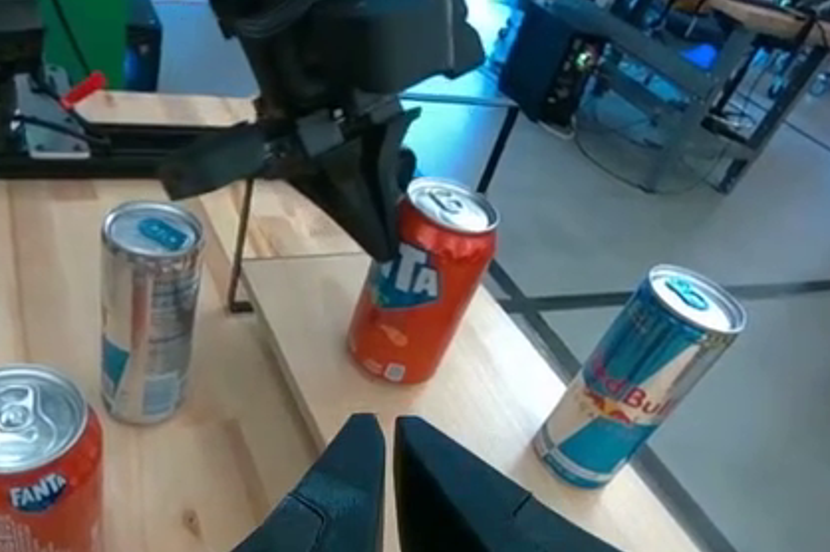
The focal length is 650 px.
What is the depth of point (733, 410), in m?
2.04
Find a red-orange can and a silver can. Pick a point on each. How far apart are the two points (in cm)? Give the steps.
Red-orange can: pixel (419, 286), depth ≈ 36.8 cm
Silver can: pixel (151, 233), depth ≈ 33.6 cm
Gap in the image plane ≈ 14.5 cm
Depth gap = 36.8 - 33.6 = 3.2 cm
Straight-line distance = sqrt(gap in the image plane^2 + depth gap^2) = sqrt(14.5^2 + 3.2^2) = 14.8 cm
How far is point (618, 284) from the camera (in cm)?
244.2
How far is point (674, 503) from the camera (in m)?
1.67
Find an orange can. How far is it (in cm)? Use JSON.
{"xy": [14, 439], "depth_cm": 24.3}
